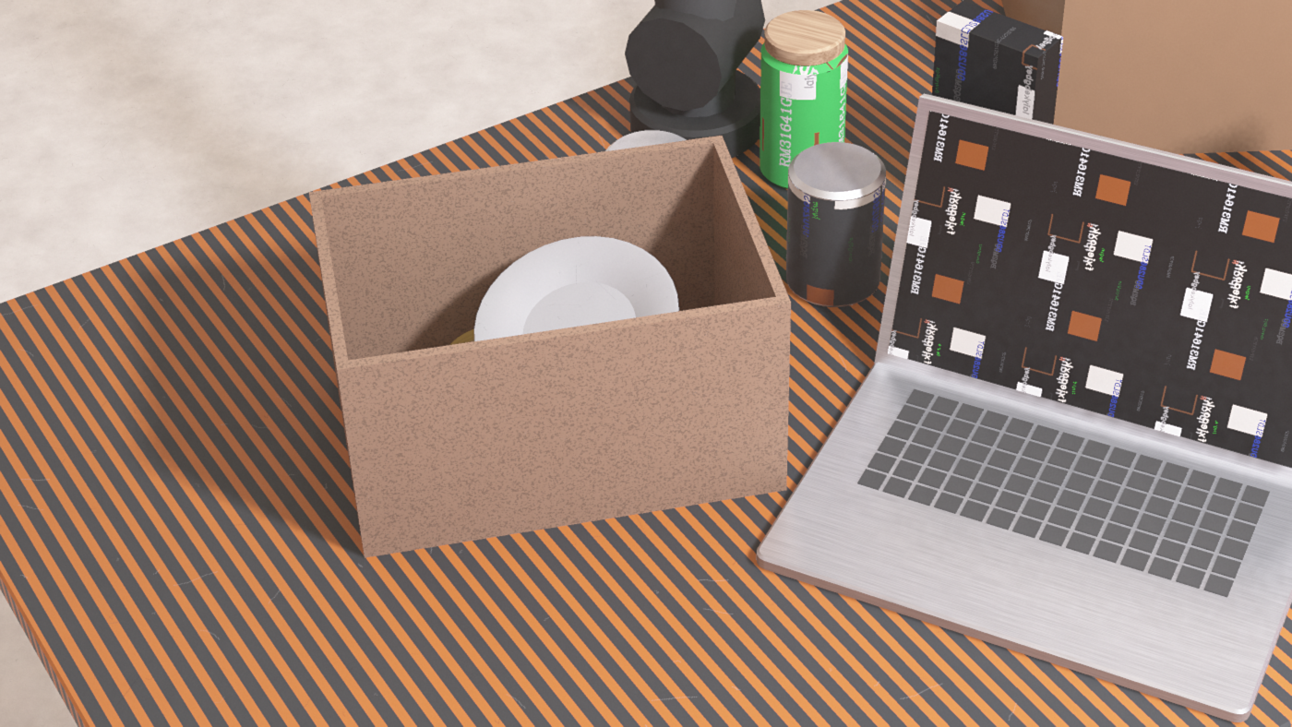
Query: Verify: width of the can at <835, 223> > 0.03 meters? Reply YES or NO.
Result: YES
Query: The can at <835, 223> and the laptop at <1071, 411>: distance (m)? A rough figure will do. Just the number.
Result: 0.2
